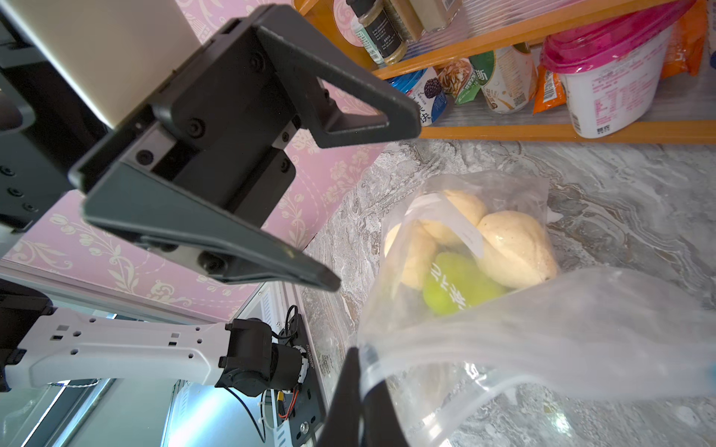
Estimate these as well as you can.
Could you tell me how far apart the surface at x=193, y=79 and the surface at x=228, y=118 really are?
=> 17 mm
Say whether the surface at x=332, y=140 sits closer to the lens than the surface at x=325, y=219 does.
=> Yep
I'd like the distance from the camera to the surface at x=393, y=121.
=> 109 mm
